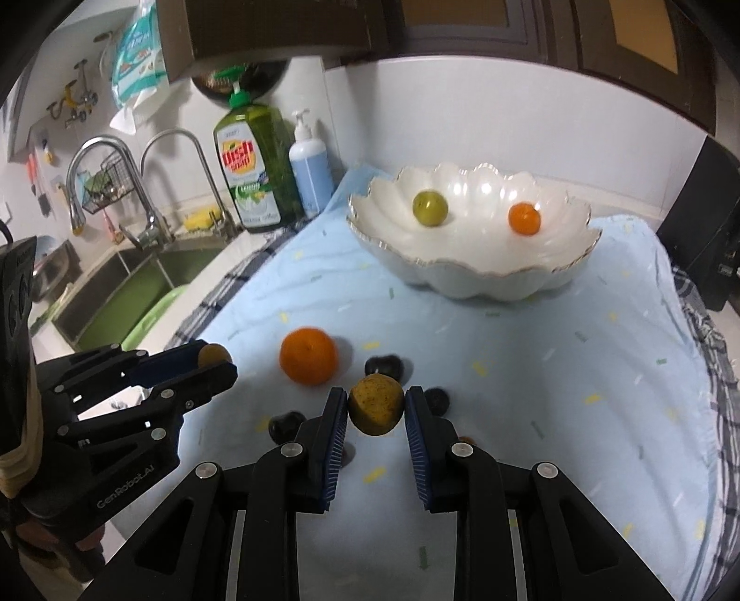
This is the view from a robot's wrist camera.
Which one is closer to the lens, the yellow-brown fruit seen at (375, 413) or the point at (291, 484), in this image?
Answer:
The point at (291, 484).
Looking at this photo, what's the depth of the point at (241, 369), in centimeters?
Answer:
23.7 cm.
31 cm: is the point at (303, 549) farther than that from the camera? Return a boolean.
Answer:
False
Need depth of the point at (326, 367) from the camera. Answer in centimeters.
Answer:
20.9 cm.
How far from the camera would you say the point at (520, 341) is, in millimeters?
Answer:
219 mm.
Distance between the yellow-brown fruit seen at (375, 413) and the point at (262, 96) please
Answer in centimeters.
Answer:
53.6 cm.
